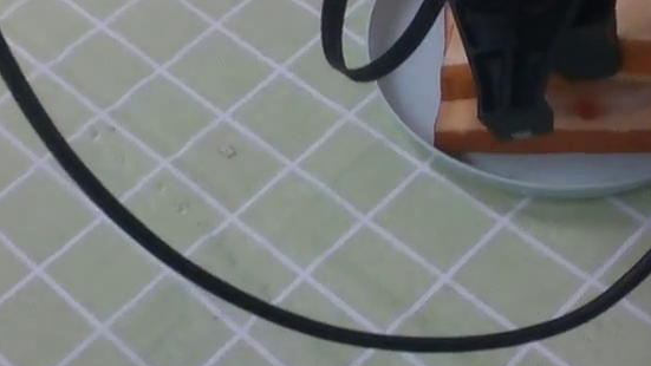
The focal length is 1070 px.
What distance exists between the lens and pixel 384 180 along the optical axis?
1.634 ft

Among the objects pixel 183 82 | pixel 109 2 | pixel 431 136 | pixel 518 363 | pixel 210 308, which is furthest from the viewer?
pixel 109 2

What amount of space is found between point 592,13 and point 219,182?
0.627 ft

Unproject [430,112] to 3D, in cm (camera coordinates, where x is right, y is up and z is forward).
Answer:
(5.0, 3.3, 51.5)

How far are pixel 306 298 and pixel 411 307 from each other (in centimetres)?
4.6

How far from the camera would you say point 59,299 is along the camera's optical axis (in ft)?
1.57

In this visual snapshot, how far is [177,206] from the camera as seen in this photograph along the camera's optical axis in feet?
1.65

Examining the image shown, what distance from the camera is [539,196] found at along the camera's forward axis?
1.585 feet

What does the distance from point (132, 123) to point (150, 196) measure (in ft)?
0.16

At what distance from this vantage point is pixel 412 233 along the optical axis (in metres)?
0.48

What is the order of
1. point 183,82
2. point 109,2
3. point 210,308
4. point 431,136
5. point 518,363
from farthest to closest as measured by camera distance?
1. point 109,2
2. point 183,82
3. point 431,136
4. point 210,308
5. point 518,363

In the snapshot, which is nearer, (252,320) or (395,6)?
(252,320)

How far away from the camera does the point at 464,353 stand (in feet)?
1.45

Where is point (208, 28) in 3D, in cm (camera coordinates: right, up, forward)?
(-6.1, 8.0, 56.9)

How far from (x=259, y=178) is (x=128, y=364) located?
0.359ft

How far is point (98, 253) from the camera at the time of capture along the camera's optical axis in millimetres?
491

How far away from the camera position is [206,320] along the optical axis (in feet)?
1.52

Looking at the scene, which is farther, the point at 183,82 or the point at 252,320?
the point at 183,82

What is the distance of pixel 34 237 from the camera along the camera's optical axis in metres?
0.50

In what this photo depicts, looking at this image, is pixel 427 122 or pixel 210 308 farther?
pixel 427 122

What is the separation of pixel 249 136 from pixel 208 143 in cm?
2.0

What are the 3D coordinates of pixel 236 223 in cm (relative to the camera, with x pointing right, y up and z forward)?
(-4.1, -1.9, 49.3)

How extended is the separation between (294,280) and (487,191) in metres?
0.10
